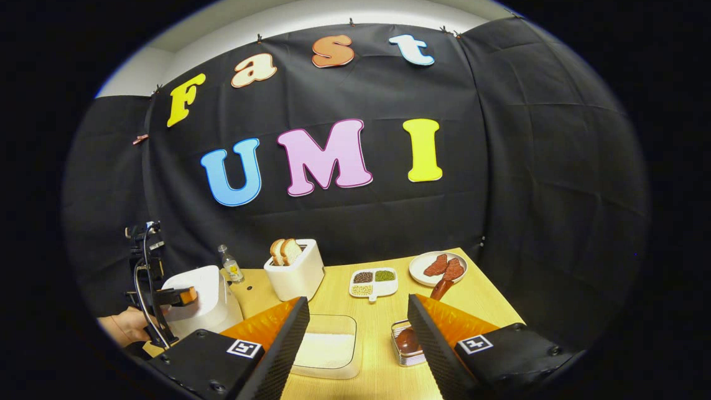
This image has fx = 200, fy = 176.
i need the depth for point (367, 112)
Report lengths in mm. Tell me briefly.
The z-distance from the camera to point (367, 112) is 739 millimeters.
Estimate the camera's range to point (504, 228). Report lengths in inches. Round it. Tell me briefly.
The range from the camera to point (504, 228) is 30 inches.
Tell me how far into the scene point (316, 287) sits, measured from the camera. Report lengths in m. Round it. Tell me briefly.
Point (316, 287) is at a depth of 0.60 meters.
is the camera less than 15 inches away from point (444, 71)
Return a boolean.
false
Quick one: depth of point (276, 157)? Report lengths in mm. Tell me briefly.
Point (276, 157) has a depth from the camera of 766 millimeters.
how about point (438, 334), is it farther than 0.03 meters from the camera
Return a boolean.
true
